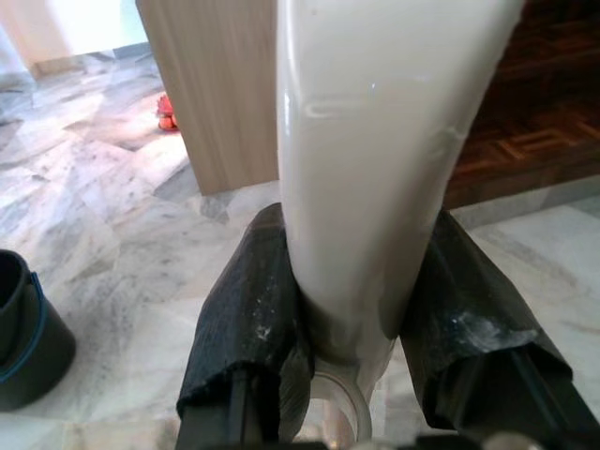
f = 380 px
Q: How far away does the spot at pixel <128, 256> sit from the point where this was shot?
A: around 46.9 inches
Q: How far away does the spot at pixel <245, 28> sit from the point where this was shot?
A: around 40.7 inches
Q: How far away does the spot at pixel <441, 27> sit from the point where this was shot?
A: around 2.4 inches
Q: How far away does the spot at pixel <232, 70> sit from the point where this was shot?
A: around 43.4 inches
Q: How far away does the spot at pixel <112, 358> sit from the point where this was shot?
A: around 36.7 inches
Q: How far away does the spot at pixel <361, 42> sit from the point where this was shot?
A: around 2.5 inches
